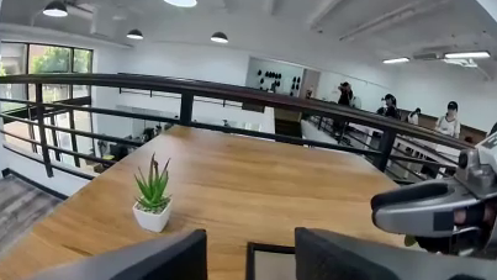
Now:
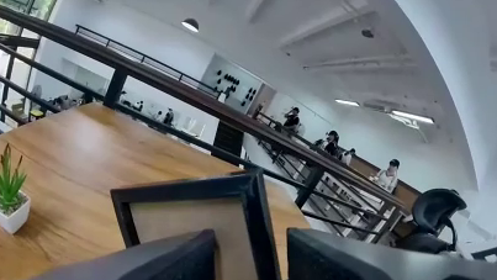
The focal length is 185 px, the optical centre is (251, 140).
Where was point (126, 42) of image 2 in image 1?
[166, 73]
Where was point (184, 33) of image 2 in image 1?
[216, 48]
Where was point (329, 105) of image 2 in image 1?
[378, 69]
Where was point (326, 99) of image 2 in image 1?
[373, 63]
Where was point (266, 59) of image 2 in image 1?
[301, 44]
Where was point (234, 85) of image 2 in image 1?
[278, 80]
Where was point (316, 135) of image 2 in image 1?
[374, 103]
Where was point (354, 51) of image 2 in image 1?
[385, 6]
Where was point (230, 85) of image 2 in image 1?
[273, 81]
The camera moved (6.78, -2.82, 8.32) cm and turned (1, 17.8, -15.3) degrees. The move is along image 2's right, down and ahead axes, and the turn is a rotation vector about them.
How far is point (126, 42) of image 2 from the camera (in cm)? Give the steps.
Match in image 1: (166, 73)
Lens distortion: too large to triangulate
Depth ~ 459.0 cm
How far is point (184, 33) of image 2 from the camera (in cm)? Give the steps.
Match in image 1: (216, 48)
Lens distortion: too large to triangulate
Depth ~ 501.7 cm
